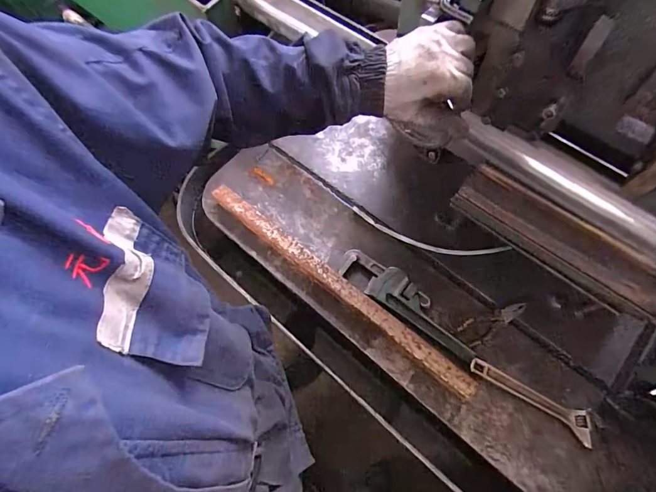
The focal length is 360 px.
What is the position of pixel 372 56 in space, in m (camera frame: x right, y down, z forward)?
(0.050, -0.213, 0.409)

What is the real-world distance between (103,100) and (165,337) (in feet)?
0.560

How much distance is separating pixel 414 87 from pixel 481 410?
69.6 centimetres

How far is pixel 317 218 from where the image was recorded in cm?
101.6

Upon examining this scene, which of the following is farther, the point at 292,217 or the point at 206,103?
the point at 292,217

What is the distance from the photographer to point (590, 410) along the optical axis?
776 mm

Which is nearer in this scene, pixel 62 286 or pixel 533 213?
pixel 62 286

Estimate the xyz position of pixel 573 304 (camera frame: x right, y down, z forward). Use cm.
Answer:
(59.2, 14.2, 87.7)

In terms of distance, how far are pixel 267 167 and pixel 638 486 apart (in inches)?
43.65

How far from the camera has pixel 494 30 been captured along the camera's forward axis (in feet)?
1.548

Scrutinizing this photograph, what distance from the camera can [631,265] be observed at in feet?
2.251

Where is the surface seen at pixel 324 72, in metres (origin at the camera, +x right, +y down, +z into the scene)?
(-0.003, -0.185, 0.388)

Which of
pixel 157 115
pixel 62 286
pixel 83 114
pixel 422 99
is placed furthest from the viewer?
pixel 422 99

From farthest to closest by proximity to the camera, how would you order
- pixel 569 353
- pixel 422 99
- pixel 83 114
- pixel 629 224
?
pixel 569 353 → pixel 629 224 → pixel 422 99 → pixel 83 114

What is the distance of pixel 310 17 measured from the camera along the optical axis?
3.075 feet

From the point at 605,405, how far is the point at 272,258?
817 mm

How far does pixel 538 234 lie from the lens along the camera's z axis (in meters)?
0.761

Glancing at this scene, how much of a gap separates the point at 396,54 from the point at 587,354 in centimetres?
81.4

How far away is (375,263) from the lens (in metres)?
0.919

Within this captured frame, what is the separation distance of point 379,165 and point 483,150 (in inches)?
17.47

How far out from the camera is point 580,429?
741 millimetres

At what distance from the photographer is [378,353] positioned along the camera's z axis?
0.861m

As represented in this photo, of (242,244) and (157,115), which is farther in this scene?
(242,244)
